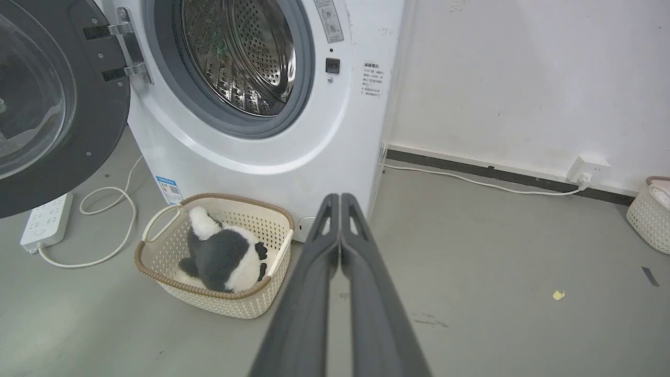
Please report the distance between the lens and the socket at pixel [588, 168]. 83.8 centimetres.
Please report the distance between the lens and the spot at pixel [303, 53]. 41.8 centimetres.
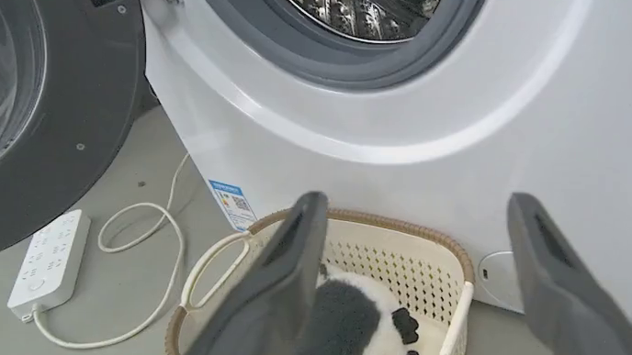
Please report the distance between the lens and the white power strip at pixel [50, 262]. 90.1 centimetres.
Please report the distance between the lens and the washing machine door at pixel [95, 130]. 54.9 centimetres.
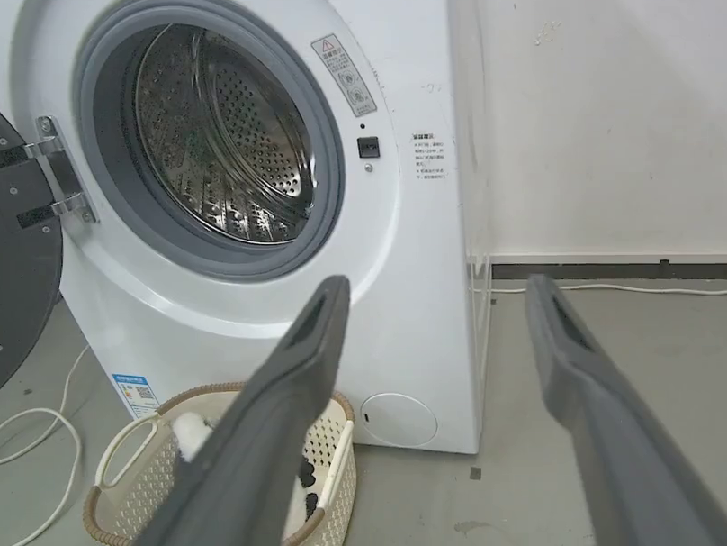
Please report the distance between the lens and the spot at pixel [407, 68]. 42.1 centimetres.
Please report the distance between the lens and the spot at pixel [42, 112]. 61.3 centimetres.
